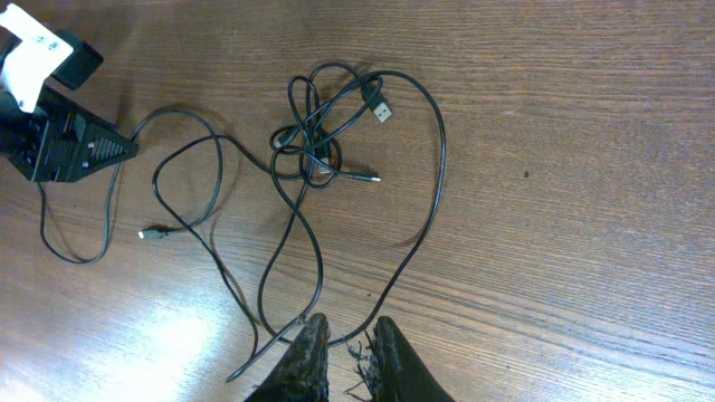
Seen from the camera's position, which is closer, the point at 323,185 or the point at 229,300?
the point at 323,185

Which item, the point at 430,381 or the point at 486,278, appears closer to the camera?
the point at 430,381

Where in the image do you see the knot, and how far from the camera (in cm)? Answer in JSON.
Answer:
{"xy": [318, 145], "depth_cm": 32.4}

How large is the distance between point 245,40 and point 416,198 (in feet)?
0.758

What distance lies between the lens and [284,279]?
0.350 m

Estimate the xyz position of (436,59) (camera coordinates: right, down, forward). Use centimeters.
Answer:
(6.6, -11.3, 29.1)

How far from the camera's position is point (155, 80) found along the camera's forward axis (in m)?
0.404

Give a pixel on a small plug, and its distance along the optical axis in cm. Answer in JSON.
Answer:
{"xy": [156, 232], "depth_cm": 40.4}

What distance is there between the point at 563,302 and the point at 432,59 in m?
0.210

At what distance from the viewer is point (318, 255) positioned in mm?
334

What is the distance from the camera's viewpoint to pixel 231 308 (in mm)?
374

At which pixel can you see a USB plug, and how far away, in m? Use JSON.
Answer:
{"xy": [381, 112], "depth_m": 0.306}

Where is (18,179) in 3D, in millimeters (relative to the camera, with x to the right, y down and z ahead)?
(-472, -29, 505)

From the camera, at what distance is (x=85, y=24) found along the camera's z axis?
1.460 ft

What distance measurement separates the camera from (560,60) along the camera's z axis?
259 mm

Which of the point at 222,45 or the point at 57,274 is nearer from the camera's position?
the point at 222,45

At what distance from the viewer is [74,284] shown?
1.536ft

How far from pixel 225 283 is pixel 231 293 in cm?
1.3

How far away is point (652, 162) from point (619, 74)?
0.064 metres

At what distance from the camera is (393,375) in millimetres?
63
